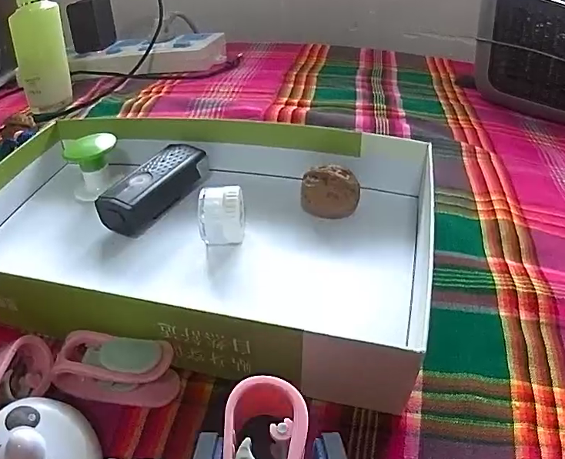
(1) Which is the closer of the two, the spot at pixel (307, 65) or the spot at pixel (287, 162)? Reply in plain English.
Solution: the spot at pixel (287, 162)
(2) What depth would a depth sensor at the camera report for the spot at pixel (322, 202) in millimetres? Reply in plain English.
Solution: Looks like 240 mm.
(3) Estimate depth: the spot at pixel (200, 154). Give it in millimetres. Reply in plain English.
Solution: Somewhere near 264 mm.
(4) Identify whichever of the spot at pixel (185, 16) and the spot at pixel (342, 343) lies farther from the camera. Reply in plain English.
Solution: The spot at pixel (185, 16), by depth.
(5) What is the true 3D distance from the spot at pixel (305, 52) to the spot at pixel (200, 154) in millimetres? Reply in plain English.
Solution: That's roughly 314 mm.
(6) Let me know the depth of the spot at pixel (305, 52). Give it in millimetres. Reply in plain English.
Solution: 523 mm or so.
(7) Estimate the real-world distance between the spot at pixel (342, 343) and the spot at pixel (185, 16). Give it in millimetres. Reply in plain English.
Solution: It comes to 623 mm.
